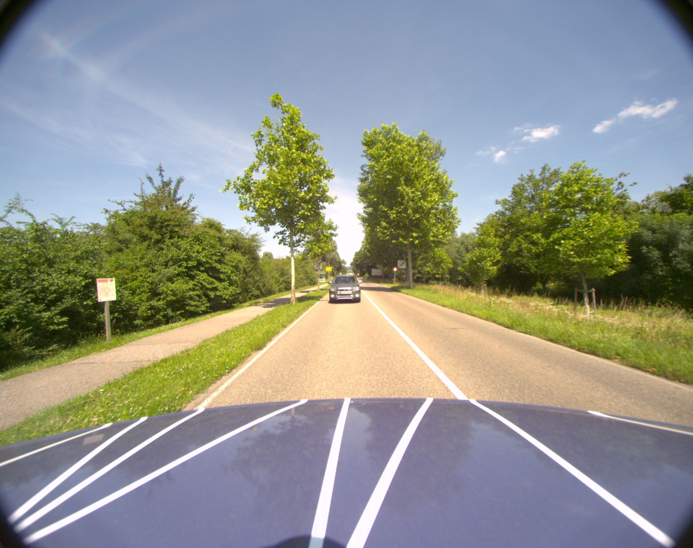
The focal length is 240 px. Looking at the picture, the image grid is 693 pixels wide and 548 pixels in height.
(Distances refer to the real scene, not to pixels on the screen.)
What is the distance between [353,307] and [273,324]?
204 inches

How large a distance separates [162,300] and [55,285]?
3.60m

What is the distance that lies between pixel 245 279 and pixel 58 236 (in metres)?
11.2

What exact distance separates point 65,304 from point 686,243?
30104mm

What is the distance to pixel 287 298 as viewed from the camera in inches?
786

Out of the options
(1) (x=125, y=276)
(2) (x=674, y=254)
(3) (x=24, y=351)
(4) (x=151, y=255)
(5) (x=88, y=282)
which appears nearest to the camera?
(3) (x=24, y=351)

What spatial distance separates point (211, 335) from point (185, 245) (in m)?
6.49

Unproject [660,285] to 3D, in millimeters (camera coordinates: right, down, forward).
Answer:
(22681, 622, 17646)

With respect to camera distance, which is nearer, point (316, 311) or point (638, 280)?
point (316, 311)

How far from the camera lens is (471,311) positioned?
31.6ft

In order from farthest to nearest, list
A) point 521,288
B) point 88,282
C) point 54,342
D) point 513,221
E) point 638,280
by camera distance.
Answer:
point 521,288 → point 513,221 → point 638,280 → point 88,282 → point 54,342

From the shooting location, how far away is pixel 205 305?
37.5 feet

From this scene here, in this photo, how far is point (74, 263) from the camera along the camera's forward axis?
707 centimetres

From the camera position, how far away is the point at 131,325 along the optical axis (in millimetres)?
8611

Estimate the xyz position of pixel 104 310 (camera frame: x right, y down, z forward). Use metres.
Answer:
(-6.47, 0.91, 6.48)

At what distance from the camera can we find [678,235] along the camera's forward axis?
14.8 meters

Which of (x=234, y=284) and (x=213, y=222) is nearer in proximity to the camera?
(x=234, y=284)

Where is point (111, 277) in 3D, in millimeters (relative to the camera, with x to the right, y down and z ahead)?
(-8377, 10, 8612)

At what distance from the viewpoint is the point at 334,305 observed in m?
13.6

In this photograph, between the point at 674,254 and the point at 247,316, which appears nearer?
the point at 247,316

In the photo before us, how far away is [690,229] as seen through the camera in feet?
50.5

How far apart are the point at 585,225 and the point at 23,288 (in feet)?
62.7

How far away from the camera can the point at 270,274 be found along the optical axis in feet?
86.7
